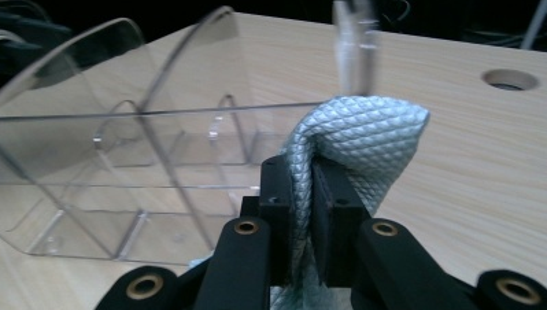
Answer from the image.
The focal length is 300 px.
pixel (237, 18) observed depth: 622 mm.
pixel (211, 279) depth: 53 mm.
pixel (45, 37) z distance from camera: 241 mm.
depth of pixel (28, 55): 208 mm.
